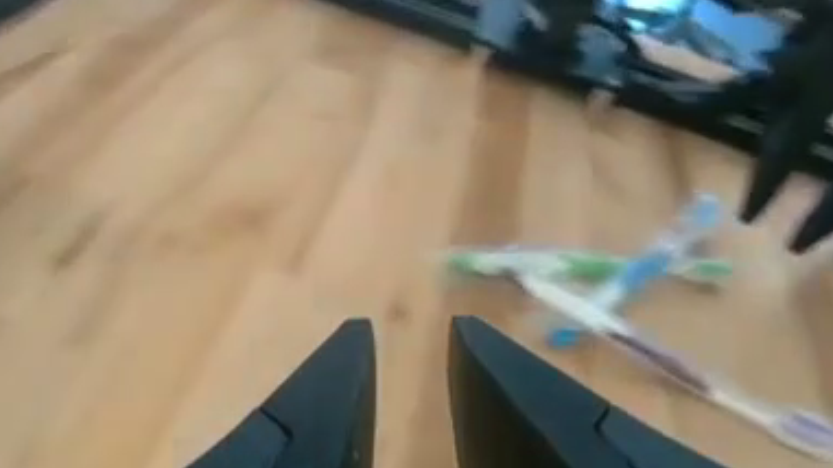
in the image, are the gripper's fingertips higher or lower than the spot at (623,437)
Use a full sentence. The gripper's fingertips are higher in the image.
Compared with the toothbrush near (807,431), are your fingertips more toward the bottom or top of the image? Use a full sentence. The fingertips are nearer the top of the image than the toothbrush near (807,431).
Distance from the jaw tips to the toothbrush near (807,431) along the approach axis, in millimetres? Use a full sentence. The approach-axis offset between the TCP and the toothbrush near (807,431) is 206mm.
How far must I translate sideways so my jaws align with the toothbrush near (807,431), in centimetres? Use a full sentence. Lining my fingers up with the toothbrush near (807,431) takes a sideways move of 22.4cm to the right.
